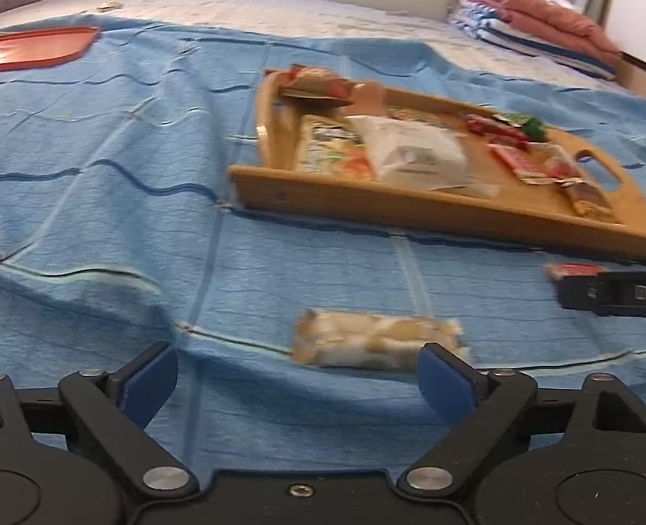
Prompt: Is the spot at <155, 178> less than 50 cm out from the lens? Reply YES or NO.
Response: YES

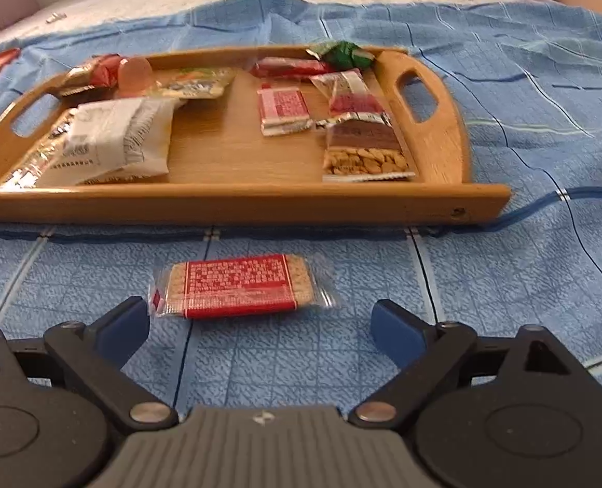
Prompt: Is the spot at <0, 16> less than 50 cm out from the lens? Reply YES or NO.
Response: NO

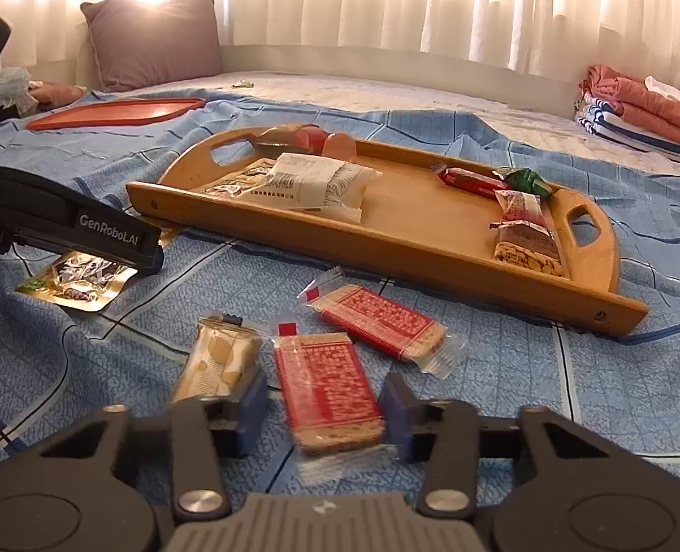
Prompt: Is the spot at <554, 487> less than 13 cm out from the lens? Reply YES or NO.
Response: YES

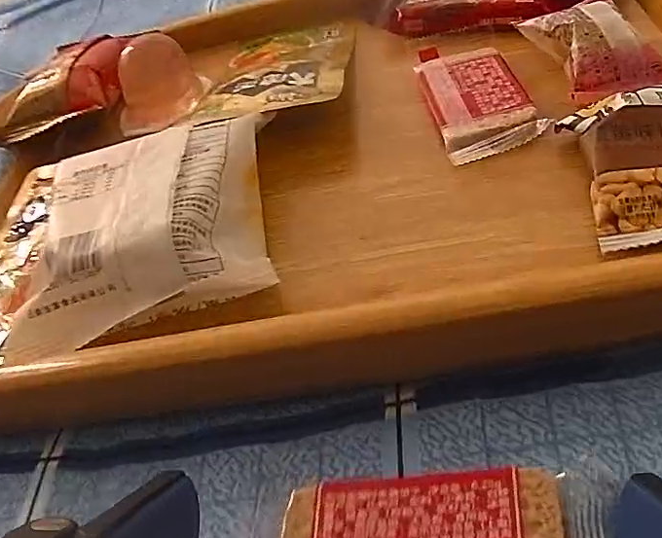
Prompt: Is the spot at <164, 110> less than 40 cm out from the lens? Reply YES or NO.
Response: YES

